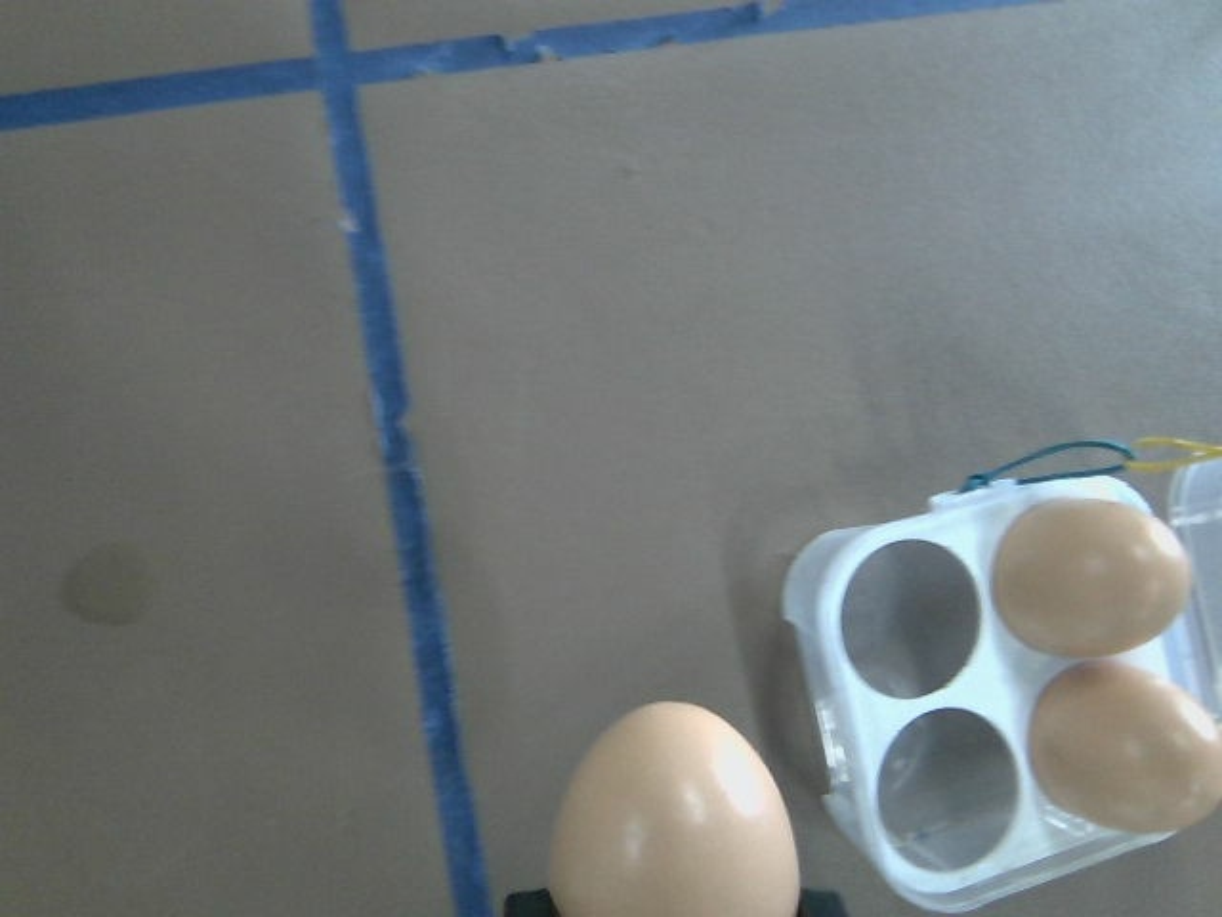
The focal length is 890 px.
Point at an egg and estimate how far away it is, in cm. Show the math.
Position in the image: (673, 822)
Endpoints: (560, 810), (785, 810)
Size in the image = 785 − 560 = 225 px
Actual size ≈ 3.9 cm
Depth = focal length × actual size / size in the image = 890 × 3.9 / 225 = 15.4 cm
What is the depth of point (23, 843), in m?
0.228
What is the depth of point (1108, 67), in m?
0.300
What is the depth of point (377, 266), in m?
0.254
